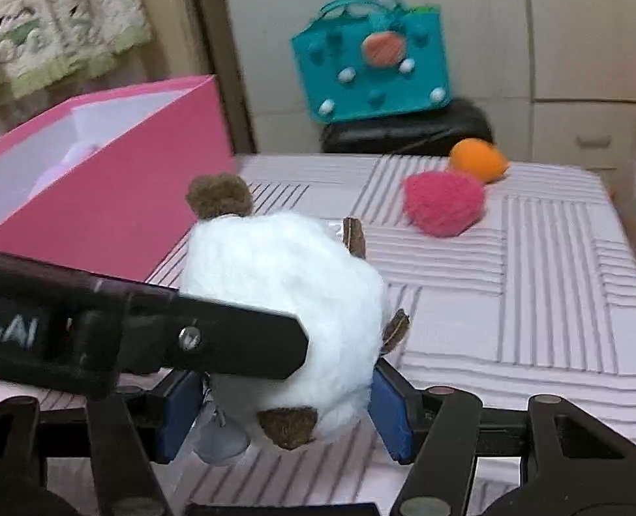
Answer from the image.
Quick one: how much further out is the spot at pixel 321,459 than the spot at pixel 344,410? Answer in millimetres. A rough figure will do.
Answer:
around 84 mm
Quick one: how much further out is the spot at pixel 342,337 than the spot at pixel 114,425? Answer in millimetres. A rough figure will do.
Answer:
around 49 mm
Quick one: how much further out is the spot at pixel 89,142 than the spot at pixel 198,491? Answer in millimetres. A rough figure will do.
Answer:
around 317 mm
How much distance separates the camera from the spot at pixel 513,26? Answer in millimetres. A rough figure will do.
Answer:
around 966 mm
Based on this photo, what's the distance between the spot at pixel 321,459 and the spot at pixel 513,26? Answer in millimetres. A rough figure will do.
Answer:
around 1078 mm
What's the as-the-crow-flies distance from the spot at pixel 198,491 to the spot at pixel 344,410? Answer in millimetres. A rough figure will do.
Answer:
around 117 mm
